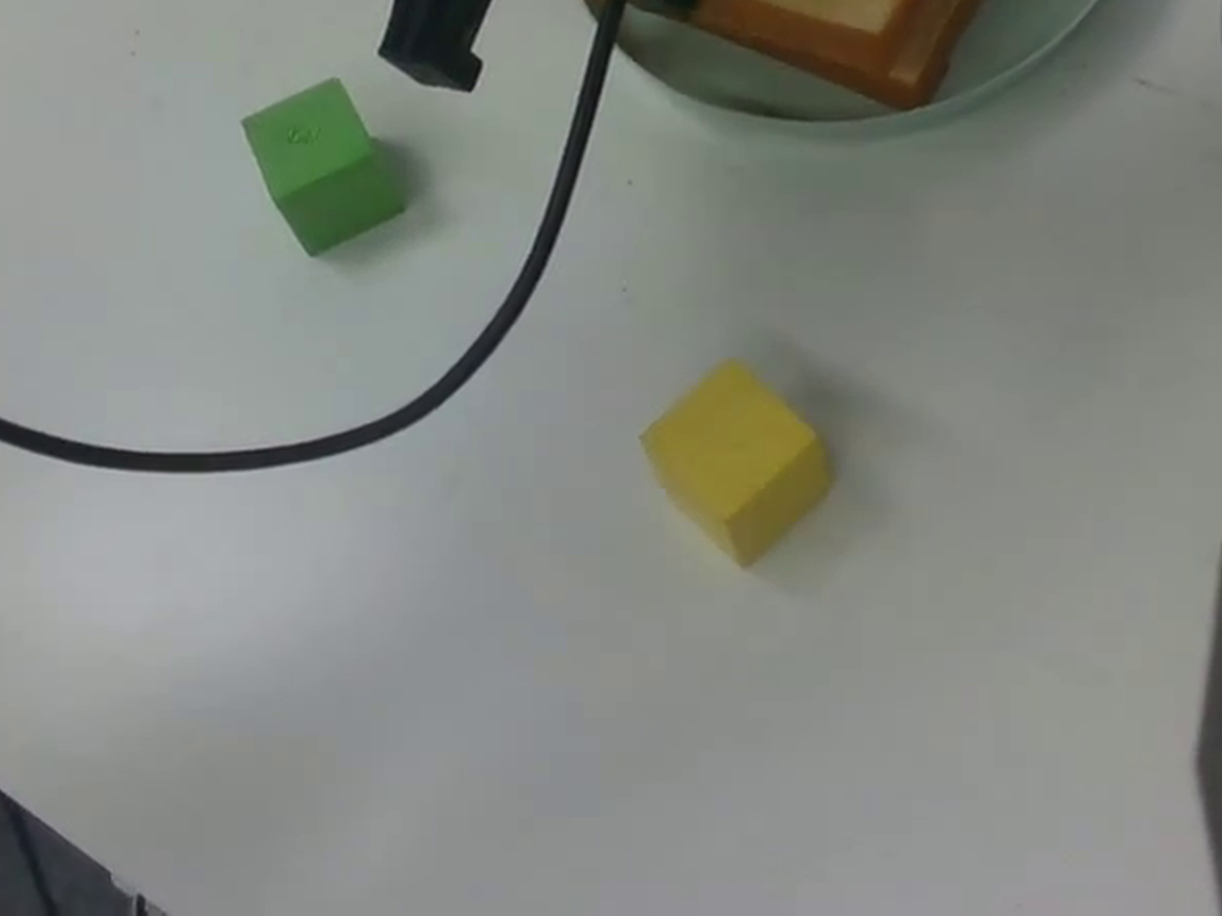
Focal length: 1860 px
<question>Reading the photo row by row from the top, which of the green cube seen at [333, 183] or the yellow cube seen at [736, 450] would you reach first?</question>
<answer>the green cube</answer>
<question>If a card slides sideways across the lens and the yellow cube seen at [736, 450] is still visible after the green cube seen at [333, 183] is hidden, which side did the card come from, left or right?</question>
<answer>left</answer>
